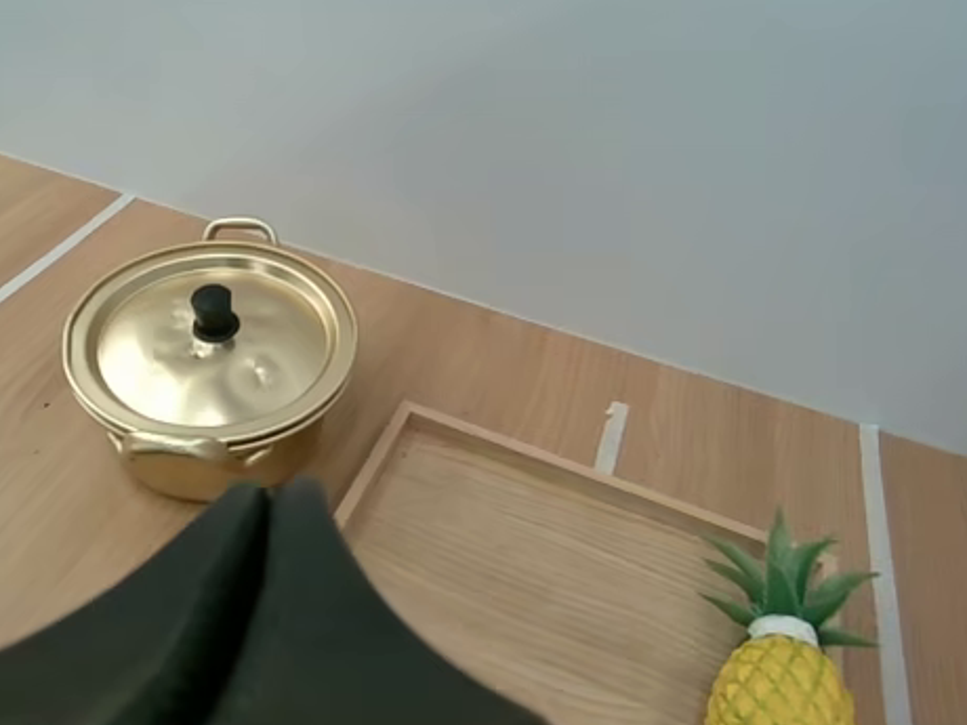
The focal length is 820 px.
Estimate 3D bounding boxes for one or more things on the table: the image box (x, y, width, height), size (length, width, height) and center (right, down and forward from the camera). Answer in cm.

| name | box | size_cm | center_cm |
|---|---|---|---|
| gold metal pot | [63, 216, 294, 284] | [31.0, 16.3, 10.3] | [-18.7, -3.7, 51.4] |

